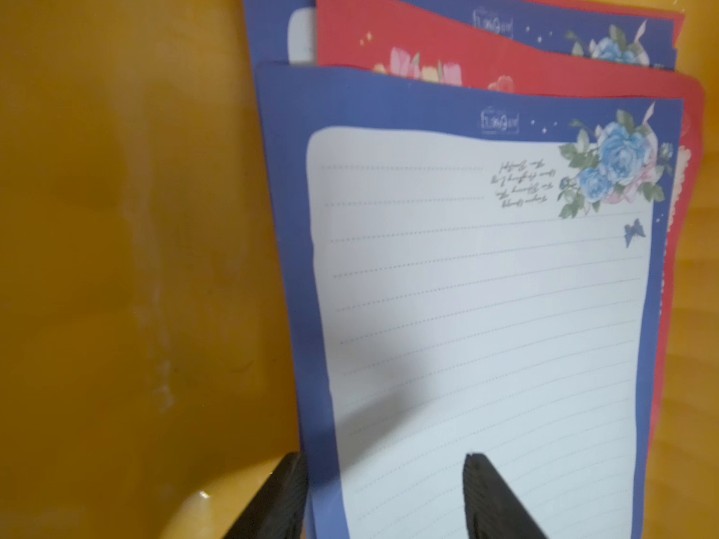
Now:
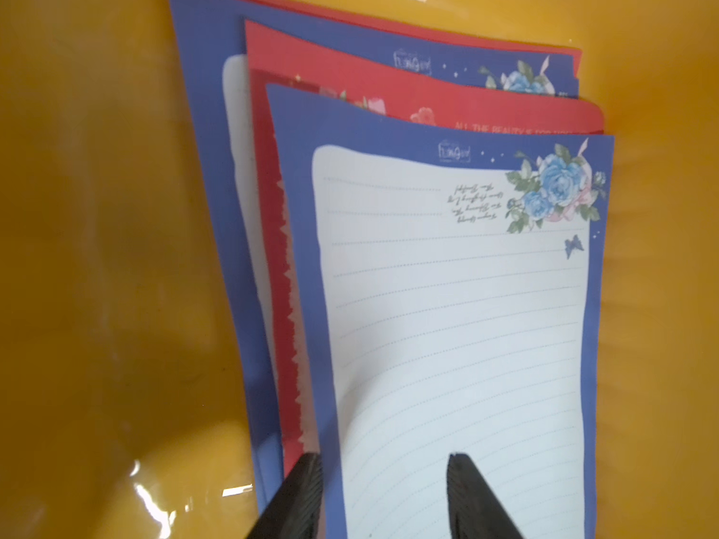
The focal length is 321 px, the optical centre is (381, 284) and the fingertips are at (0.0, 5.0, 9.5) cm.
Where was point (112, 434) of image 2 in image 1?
[159, 425]
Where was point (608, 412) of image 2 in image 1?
[674, 430]
